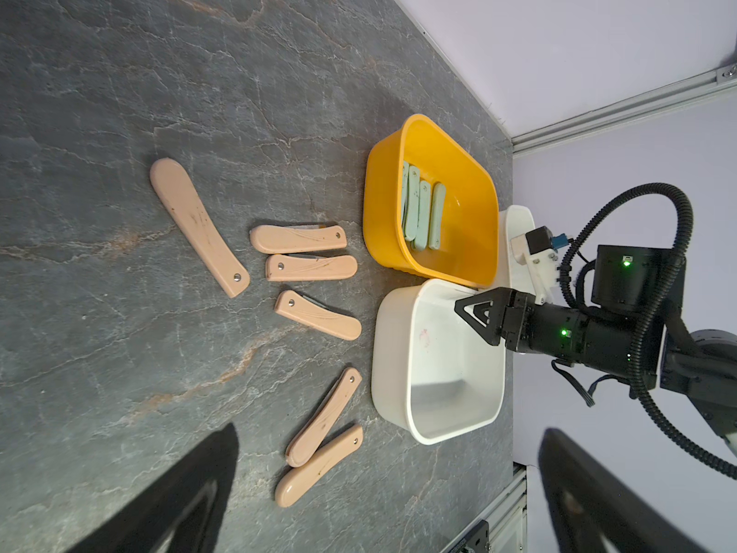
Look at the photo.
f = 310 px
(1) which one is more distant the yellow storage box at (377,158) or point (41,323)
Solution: Comparing how far the yellow storage box at (377,158) and point (41,323) are from the camera, the farther is the yellow storage box at (377,158).
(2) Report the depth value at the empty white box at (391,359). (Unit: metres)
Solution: In this image, the depth of the empty white box at (391,359) is roughly 0.329 m.
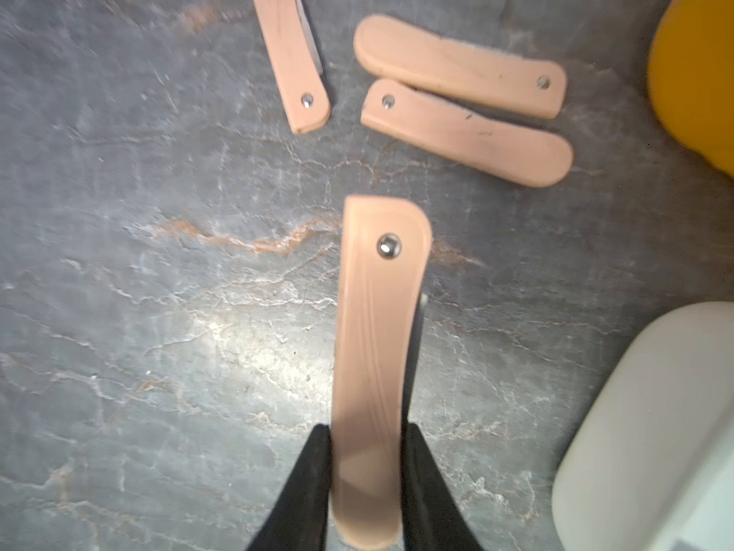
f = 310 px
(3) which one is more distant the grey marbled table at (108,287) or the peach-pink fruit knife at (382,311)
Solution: Comparing how far the grey marbled table at (108,287) and the peach-pink fruit knife at (382,311) are from the camera, the farther is the grey marbled table.
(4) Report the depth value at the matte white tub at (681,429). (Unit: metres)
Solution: In this image, the depth of the matte white tub at (681,429) is roughly 0.122 m.
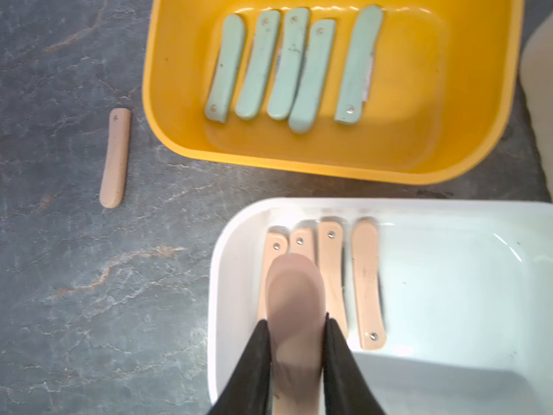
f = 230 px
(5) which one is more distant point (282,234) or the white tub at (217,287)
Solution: Comparing how far point (282,234) and the white tub at (217,287) are from the camera, the farther is point (282,234).
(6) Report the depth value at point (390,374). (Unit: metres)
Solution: In this image, the depth of point (390,374) is roughly 0.194 m.
